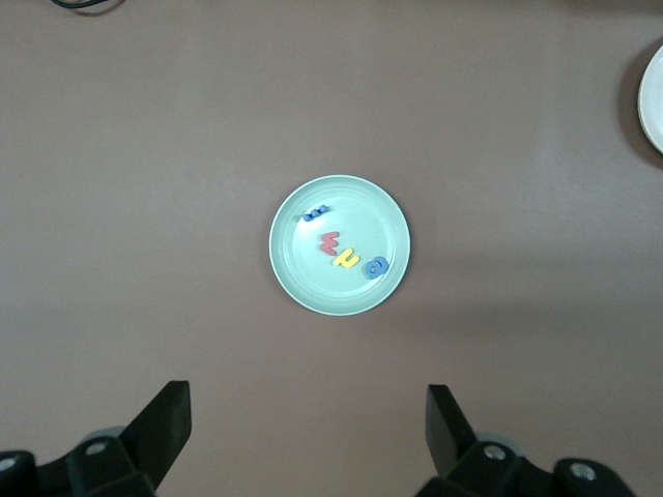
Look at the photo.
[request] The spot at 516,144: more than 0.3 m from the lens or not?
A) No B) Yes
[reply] B
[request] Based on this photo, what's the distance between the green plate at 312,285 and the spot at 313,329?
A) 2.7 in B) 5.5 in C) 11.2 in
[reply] A
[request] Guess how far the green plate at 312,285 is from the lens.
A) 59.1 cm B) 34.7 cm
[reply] A
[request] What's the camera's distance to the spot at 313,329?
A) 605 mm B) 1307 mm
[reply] A
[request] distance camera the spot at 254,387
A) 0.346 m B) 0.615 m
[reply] B
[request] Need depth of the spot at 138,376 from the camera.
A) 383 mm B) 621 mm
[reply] B
